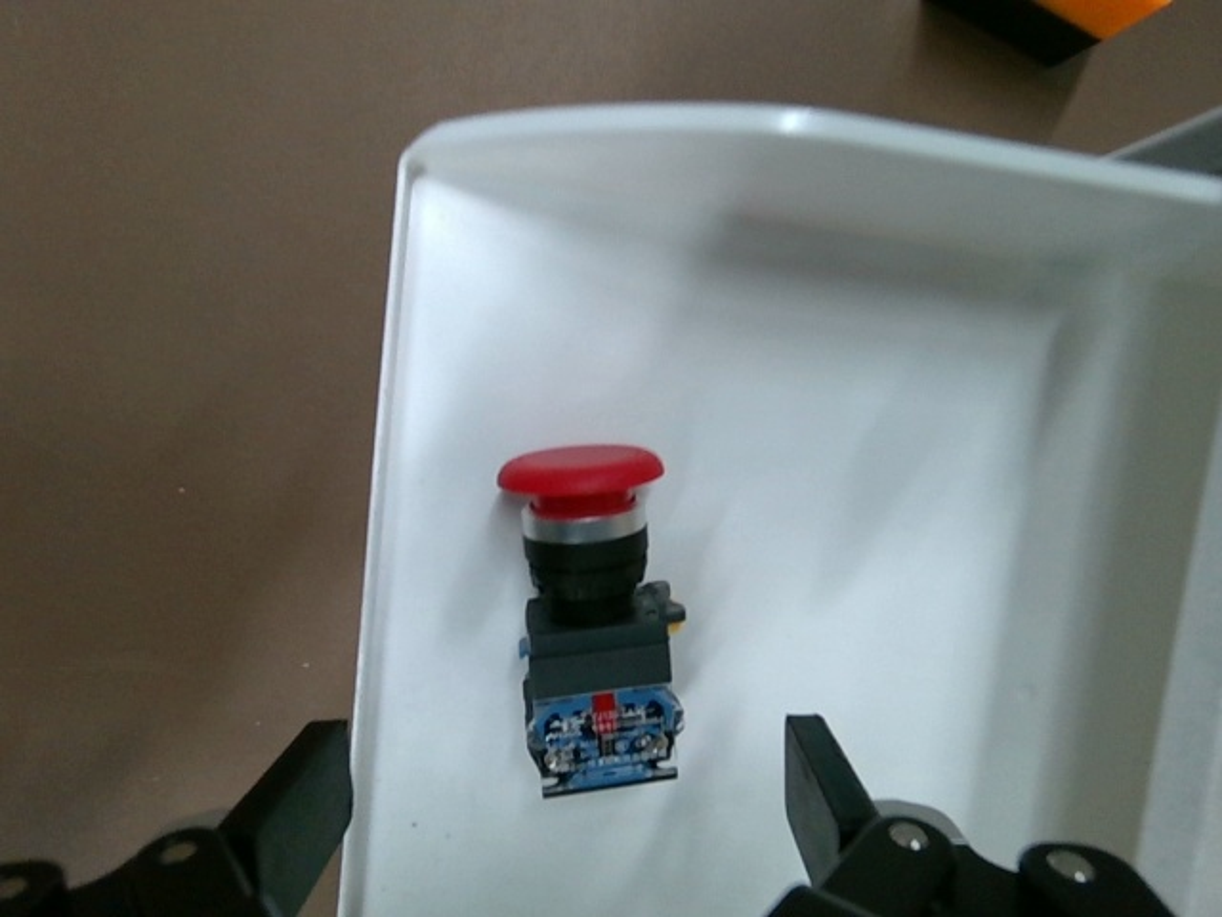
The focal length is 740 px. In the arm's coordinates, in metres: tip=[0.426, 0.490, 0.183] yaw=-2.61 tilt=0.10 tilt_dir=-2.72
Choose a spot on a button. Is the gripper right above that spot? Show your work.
Button: pixel (589, 612)
Spot straight below the gripper: (561, 677)
Gap right in the picture ~ 0.007 m
Gap up in the picture ~ 0.017 m
Picture right, in the arm's axes = (cos(yaw), sin(yaw)) = (cos(-2.61), sin(-2.61)) = (-0.862, -0.507)
Picture up, in the arm's axes = (-sin(yaw), cos(yaw)) = (0.507, -0.862)
Move = gap right * picture right + gap up * picture up = 0.007 * (-0.862, -0.507) + 0.017 * (0.507, -0.862) = (0.003, -0.018) m
New position = tip + move = (0.426, 0.490) + (0.003, -0.018) = (0.429, 0.472) m
Distance to move = sqrt(0.003**2 + (-0.018)**2) = 0.018 m
Lined up (within 0.02 m)? 0.018 < 0.02, so yes
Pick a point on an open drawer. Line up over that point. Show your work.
Open drawer: pixel (440, 383)
Spot straight below the gripper: (561, 677)
Gap right in the picture ~ -0.030 m
Gap up in the picture ~ 0.076 m
Picture right, in the arm's axes = (cos(yaw), sin(yaw)) = (cos(-2.61), sin(-2.61)) = (-0.862, -0.507)
Picture up, in the arm's axes = (-sin(yaw), cos(yaw)) = (0.507, -0.862)
Move = gap right * picture right + gap up * picture up = -0.030 * (-0.862, -0.507) + 0.076 * (0.507, -0.862) = (0.064, -0.050) m
New position = tip + move = (0.426, 0.490) + (0.064, -0.050) = (0.490, 0.440) m
Distance to move = sqrt(0.064**2 + (-0.050)**2) = 0.081 m
Lined up already (within 0.02 m)? 0.081 >= 0.02, so no
